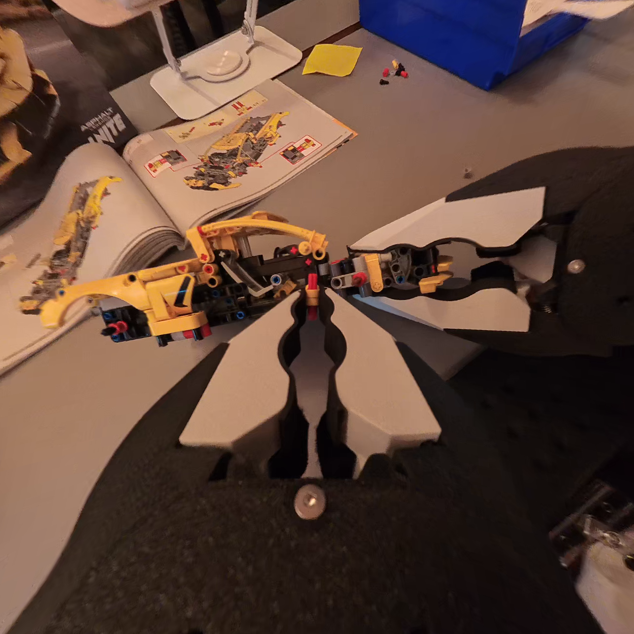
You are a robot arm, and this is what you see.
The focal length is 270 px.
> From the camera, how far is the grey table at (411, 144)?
About 33.3 cm from the camera.
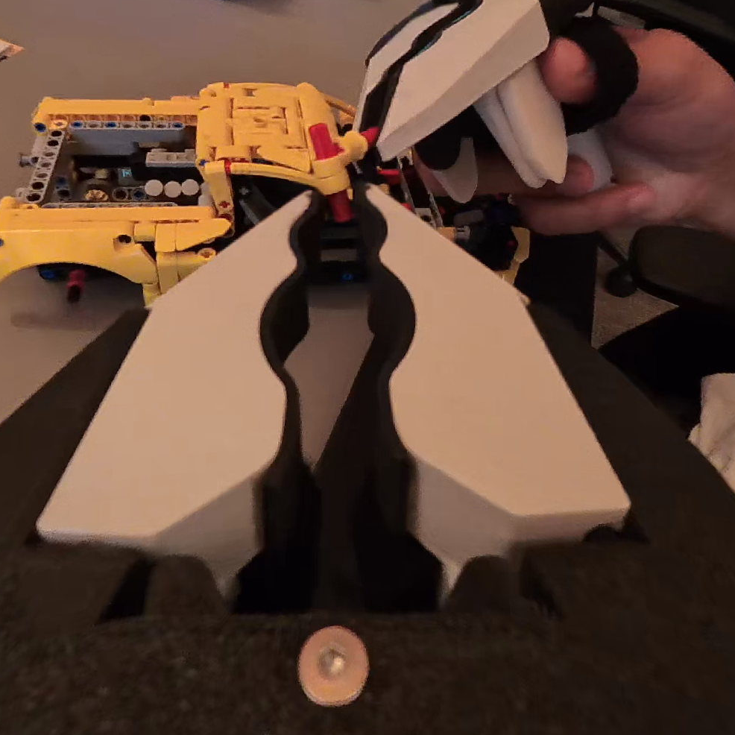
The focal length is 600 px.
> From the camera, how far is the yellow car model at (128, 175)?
About 27.5 cm from the camera.
